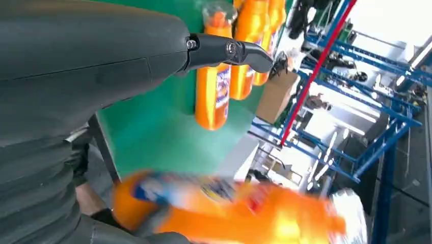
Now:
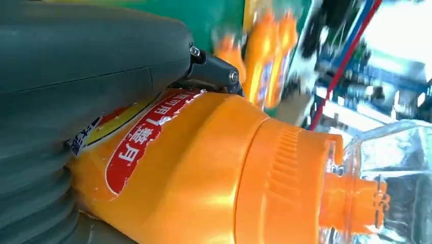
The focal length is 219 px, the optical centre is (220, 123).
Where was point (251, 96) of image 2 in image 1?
[241, 74]
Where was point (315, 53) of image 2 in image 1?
[302, 32]
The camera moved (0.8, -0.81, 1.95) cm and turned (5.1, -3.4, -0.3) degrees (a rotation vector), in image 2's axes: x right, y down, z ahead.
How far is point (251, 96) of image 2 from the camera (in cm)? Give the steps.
In image 1: (241, 74)
Lens distortion: small
With the camera's turn undone = (241, 74) rotated by (-5.1, 3.4, 0.3) degrees = (254, 94)
Parallax in x = 254 - 251 = 3 px, too small to triangulate
Depth by eye ≈ 53.5 cm
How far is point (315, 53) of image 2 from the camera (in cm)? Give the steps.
In image 1: (302, 32)
Lens distortion: small
With the camera's turn undone = (302, 32) rotated by (-5.1, 3.4, 0.3) degrees = (315, 53)
Parallax in x = 315 - 315 = 0 px, too small to triangulate
Depth by eye ≈ 91.8 cm
